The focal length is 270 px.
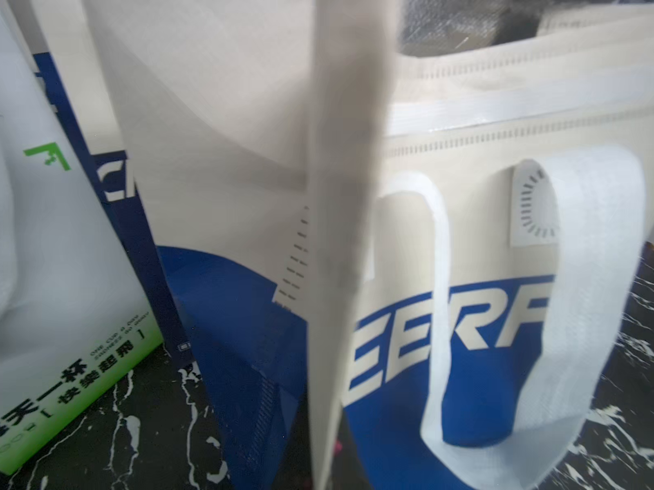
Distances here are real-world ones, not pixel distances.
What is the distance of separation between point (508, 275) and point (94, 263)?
241mm

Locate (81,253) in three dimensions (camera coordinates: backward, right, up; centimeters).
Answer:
(-17.4, -15.9, -0.5)

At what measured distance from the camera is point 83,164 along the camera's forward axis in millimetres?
157

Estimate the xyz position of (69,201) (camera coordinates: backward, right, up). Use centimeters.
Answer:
(-16.0, -15.4, 2.4)

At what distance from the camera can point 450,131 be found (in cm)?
9.0

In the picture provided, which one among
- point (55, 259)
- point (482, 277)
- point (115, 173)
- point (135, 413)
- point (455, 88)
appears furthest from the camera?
point (135, 413)

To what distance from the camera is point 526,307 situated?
115mm

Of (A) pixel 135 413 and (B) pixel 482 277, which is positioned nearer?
(B) pixel 482 277

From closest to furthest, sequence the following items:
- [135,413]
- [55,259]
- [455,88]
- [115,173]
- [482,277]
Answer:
[455,88]
[482,277]
[115,173]
[55,259]
[135,413]

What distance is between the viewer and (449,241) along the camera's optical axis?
0.103 meters

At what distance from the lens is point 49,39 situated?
106 mm

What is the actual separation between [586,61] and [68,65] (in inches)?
7.59

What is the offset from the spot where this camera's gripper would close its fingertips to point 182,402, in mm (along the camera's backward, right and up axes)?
(-134, -120, -75)

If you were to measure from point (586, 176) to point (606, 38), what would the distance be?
1.58 inches

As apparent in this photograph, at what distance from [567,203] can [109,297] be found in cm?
26.8

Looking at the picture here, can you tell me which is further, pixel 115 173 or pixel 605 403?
pixel 605 403

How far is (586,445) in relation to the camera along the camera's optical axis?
24.5 centimetres

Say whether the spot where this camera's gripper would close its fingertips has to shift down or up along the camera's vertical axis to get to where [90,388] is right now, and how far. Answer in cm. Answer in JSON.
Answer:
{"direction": "down", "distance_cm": 5.7}

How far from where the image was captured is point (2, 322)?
0.147 metres

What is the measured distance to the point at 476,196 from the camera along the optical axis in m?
0.098

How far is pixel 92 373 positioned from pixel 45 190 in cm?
13.6

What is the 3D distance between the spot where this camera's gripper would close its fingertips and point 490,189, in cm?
8.9

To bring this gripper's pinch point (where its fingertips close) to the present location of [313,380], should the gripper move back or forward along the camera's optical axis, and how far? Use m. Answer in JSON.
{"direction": "back", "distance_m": 0.025}

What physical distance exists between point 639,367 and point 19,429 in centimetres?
55.7

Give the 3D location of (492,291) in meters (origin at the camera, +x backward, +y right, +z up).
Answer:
(-0.113, 0.067, -0.018)

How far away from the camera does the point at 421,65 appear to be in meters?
0.082

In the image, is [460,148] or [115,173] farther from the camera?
[115,173]
